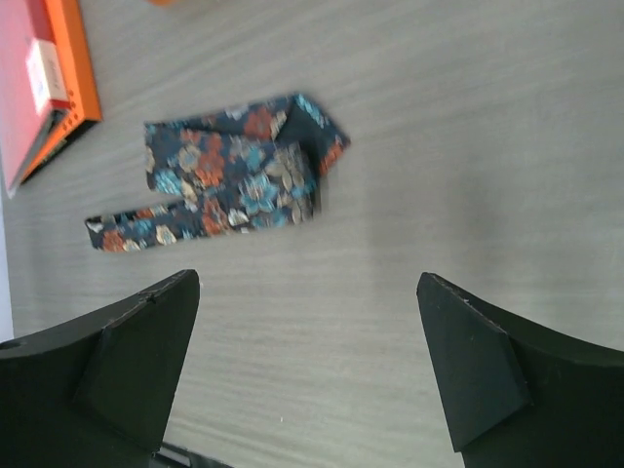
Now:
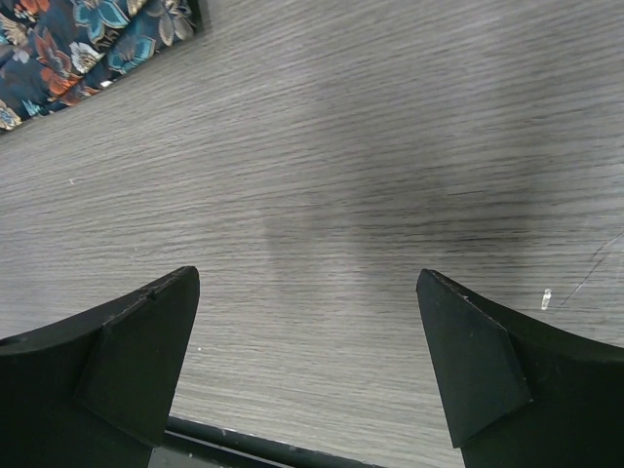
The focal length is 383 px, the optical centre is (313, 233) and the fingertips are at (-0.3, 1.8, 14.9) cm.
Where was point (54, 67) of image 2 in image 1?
[213, 217]
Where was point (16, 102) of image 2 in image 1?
[177, 230]
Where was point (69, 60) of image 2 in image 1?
[226, 217]
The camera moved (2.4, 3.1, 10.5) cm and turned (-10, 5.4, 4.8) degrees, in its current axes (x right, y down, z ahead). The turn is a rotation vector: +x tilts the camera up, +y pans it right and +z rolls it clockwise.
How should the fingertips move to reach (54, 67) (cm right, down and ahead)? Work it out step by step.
In image 1: (213, 217)
Lens distortion: small
With the camera's turn undone = (213, 217) rotated by (10, -5.4, -4.8) degrees = (167, 158)
Parallax in x = 167 − 54 = 113 px
Pixels from centre = 167 − 313 = -146 px
Depth = (focal length × move right − pixels from centre × move ahead) / parallax = (383 × 2.4 − (-146) × 10.5) / 113 = (919.2 − (-1533)) / 113 = 2452.2 / 113 = 21.7 cm
Right of the camera ≈ -14.9 cm
Down from the camera ≈ -9.5 cm
From the fingertips = (right, down, depth) − fingertips = (-14.9, -9.5, 21.7) − (-0.3, 1.8, 14.9) = (-14.6, -11.3, 6.8) cm
If I closed now, would that point be between the fingertips? no
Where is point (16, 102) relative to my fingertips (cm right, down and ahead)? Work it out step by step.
In image 1: (177, 230)
Lens distortion: small
With the camera's turn undone = (177, 230) rotated by (10, -5.4, -4.8) degrees = (130, 175)
Parallax in x = 130 − 16 = 114 px
Pixels from centre = 130 − 313 = -183 px
Depth = (focal length × move right − pixels from centre × move ahead) / parallax = (383 × 2.4 − (-183) × 10.5) / 114 = (919.2 − (-1921.5)) / 114 = 2840.7 / 114 = 24.9 cm
Right of the camera ≈ -19.6 cm
Down from the camera ≈ -8.6 cm
From the fingertips = (right, down, depth) − fingertips = (-19.6, -8.6, 24.9) − (-0.3, 1.8, 14.9) = (-19.3, -10.4, 10.0) cm
If I closed now, would that point be between the fingertips? no
